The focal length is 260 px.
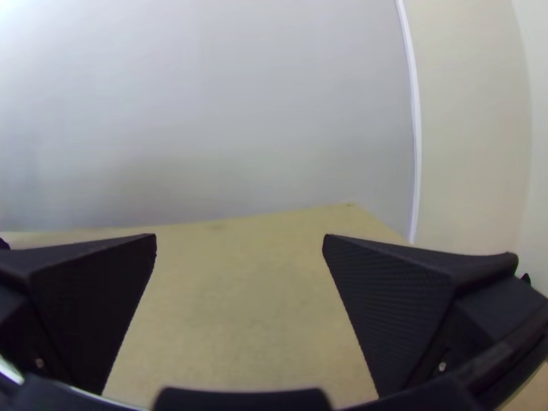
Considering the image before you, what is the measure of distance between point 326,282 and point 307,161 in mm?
383

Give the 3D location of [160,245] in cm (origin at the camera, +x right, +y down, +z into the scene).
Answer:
(-21.1, 7.9, 45.5)

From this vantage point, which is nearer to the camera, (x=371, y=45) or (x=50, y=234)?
(x=50, y=234)

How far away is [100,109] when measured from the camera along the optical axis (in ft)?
1.69

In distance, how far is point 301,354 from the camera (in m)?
0.22

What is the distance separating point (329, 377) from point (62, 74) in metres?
0.83

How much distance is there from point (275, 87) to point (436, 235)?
63.5 cm

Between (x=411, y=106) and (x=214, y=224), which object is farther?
(x=411, y=106)

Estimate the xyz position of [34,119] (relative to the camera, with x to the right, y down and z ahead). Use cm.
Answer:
(-67.5, -22.3, 47.7)

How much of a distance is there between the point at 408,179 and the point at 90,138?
0.90 metres

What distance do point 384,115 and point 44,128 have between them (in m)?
0.96

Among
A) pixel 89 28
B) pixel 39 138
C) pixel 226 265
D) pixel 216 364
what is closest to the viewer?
pixel 216 364

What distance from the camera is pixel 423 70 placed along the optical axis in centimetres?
58.0

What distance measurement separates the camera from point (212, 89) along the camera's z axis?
1.816 feet

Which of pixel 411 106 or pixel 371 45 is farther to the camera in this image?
pixel 411 106

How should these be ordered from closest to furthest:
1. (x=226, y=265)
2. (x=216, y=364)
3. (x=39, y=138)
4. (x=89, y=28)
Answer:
(x=216, y=364), (x=226, y=265), (x=89, y=28), (x=39, y=138)

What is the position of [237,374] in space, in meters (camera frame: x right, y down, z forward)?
(-0.028, 0.154, 0.198)

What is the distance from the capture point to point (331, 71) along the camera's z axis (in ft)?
1.92

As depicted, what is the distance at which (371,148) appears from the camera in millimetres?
665

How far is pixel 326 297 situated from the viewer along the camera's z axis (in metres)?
0.30

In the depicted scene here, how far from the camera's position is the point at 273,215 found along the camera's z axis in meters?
0.57

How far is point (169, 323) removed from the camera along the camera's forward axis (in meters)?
0.26

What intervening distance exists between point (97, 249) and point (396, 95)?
30.13 inches
